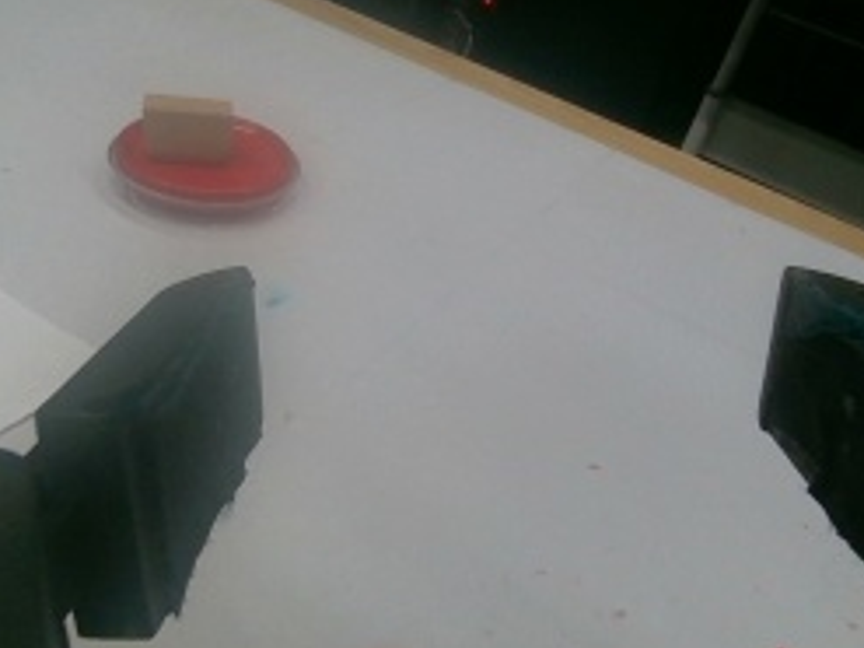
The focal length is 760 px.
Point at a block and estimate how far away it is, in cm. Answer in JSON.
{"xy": [187, 127], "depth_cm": 31.3}
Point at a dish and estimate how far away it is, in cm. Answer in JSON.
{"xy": [253, 173], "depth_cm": 32.8}
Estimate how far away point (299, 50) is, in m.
0.490
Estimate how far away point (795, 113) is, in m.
1.618
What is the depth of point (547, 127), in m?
0.481
